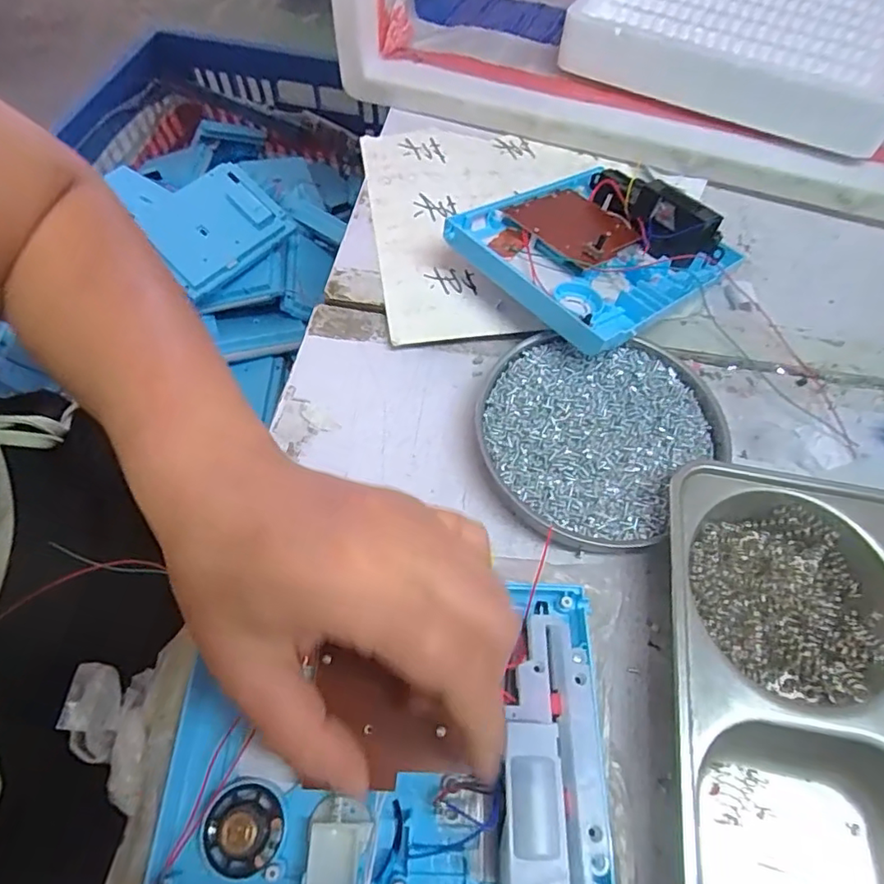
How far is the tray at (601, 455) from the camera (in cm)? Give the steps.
Endpoints: (475, 439), (731, 439)
True size ≈ 14.7 cm
Size in the image = 731 - 475 = 256 px
Focal length ≈ 560 px
Distance from the camera = focal length × true size / size in the image = 560 × 14.7 / 256 = 32.2 cm
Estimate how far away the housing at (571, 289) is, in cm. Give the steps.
Endpoints: (443, 232), (742, 257)
True size ≈ 19.7 cm
Size in the image = √((742 - 443)² + (257 - 232)²) = 300 px
Distance from the camera = focal length × true size / size in the image = 560 × 19.7 / 300 = 36.8 cm
